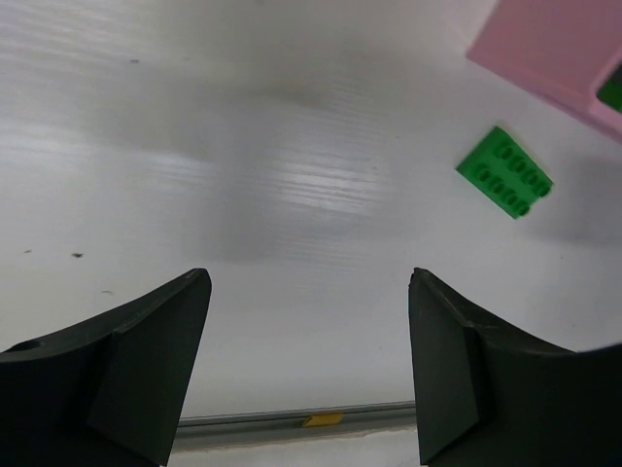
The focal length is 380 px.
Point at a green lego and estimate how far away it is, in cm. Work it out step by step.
Location: (504, 172)
Endpoints: (486, 195), (527, 154)
Size in pixels = √((527 − 486)² + (195 − 154)²) = 58 px
Real size ≈ 3.2 cm
Depth = focal length × real size ÷ size in pixels = 380 × 3.2 ÷ 58 = 21.0 cm
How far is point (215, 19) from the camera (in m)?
0.147
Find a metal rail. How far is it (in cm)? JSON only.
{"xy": [291, 420], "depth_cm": 35.3}
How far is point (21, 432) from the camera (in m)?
0.063
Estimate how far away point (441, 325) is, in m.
0.102
